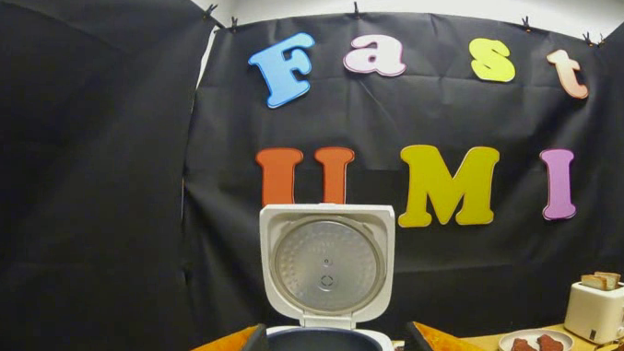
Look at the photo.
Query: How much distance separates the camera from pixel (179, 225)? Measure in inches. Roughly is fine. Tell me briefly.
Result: The depth of pixel (179, 225) is 34 inches.
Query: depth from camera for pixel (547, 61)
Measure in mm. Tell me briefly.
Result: The camera sees pixel (547, 61) at a depth of 772 millimeters.
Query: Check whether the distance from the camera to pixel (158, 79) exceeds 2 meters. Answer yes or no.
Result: No.
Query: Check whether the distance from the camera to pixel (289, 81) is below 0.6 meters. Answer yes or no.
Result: No.
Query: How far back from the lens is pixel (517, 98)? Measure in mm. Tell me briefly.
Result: From the viewpoint of this photo, pixel (517, 98) is 797 millimeters away.
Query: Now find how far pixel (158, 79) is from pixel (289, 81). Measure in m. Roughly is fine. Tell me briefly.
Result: In the real scene, pixel (289, 81) and pixel (158, 79) are separated by 0.45 meters, point to point.
